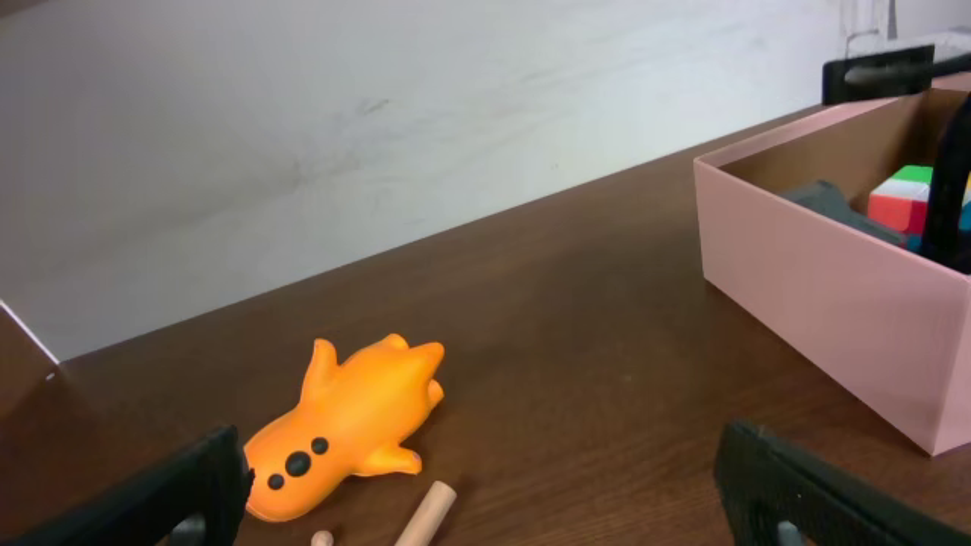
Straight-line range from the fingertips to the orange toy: 23.1 cm.
